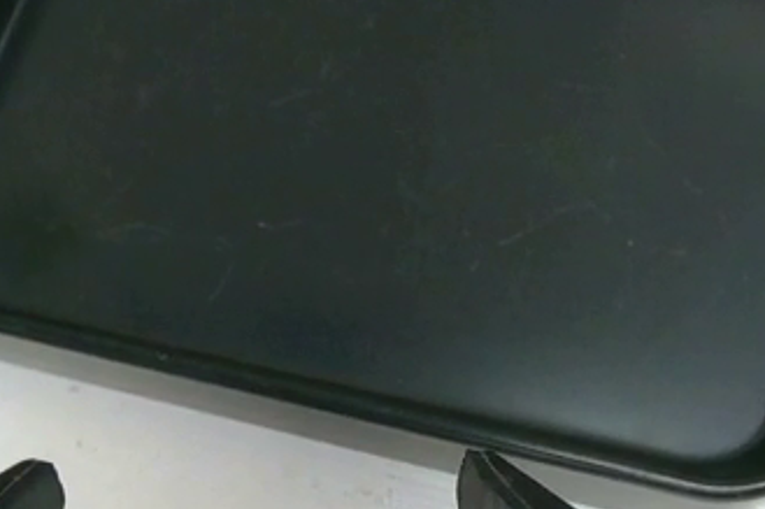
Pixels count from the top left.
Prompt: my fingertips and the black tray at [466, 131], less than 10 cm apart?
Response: No

